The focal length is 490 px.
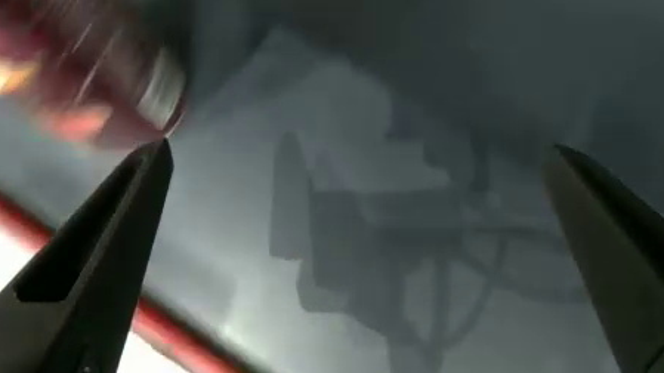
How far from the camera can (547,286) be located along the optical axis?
22.3 centimetres

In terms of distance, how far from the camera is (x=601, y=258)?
97 mm

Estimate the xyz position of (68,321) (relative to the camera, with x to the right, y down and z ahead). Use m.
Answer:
(-0.040, 0.020, 0.073)

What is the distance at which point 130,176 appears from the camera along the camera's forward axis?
0.10 meters

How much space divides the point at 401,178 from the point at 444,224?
0.03 m

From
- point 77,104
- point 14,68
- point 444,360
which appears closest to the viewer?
point 14,68

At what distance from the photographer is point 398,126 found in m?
0.24

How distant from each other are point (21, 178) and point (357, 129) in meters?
0.17

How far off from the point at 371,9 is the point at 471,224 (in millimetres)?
119

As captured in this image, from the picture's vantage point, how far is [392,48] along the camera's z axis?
0.799ft

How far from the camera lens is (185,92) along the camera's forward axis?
241mm

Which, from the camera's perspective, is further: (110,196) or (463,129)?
(463,129)

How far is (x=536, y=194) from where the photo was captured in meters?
0.23

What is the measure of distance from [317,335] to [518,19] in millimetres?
185

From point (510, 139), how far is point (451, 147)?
2.9 centimetres

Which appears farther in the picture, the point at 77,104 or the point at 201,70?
the point at 201,70

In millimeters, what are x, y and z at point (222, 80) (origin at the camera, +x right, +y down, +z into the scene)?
(-55, -54, 242)

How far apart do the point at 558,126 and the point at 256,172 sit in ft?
0.49

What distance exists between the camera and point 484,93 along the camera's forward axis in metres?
0.24

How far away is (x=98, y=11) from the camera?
0.16 meters

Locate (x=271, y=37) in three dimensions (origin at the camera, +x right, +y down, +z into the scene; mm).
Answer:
(-31, -76, 246)

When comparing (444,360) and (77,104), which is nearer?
(77,104)

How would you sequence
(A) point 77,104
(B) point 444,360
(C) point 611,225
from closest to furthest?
1. (C) point 611,225
2. (A) point 77,104
3. (B) point 444,360
